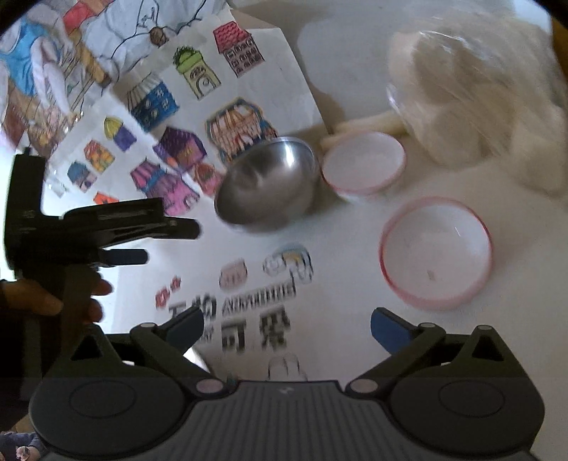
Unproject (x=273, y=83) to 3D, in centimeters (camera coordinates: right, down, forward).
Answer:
(-1.8, -17.8, 24.9)

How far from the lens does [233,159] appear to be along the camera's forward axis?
1.060 ft

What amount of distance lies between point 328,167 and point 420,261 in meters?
0.132

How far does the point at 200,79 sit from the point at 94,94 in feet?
0.444

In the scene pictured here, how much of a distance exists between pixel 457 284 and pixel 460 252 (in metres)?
0.029

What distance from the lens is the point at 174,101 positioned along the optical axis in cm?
24.6

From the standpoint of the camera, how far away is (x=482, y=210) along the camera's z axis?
193 millimetres

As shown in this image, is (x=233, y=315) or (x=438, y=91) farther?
(x=233, y=315)

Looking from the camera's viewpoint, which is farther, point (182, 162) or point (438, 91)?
point (182, 162)

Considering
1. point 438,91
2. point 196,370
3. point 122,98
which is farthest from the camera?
point 122,98

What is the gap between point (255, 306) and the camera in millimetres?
258

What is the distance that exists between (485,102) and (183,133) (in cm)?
33.0

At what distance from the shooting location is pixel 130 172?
31.1 centimetres

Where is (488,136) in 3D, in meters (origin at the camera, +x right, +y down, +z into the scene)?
(0.193, -0.105, 0.182)

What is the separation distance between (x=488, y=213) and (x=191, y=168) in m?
0.351

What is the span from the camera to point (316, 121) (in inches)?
11.41

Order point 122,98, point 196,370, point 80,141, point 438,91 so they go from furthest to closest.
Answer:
point 80,141
point 122,98
point 438,91
point 196,370

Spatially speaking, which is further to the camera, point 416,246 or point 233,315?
point 233,315

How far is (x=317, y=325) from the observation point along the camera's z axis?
0.219 meters

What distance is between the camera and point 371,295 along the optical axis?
21.2cm

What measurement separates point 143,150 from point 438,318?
37.4 centimetres

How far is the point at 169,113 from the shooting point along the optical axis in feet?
0.841

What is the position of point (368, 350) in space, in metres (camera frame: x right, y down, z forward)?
(0.063, 0.084, 0.188)
